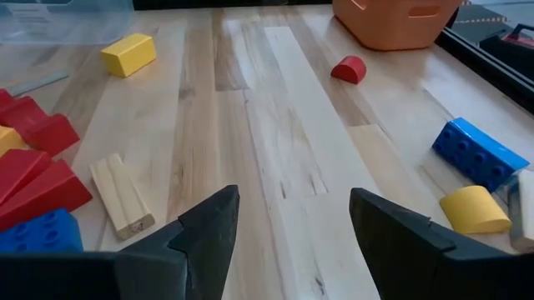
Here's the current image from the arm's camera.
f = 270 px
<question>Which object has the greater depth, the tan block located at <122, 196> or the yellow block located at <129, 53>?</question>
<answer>yellow block</answer>
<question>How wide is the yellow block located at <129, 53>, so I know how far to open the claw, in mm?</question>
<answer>42</answer>
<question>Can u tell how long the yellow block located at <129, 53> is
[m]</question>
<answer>0.068</answer>
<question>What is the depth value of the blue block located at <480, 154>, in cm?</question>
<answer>22.6</answer>
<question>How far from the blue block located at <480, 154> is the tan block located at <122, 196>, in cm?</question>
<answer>29.1</answer>
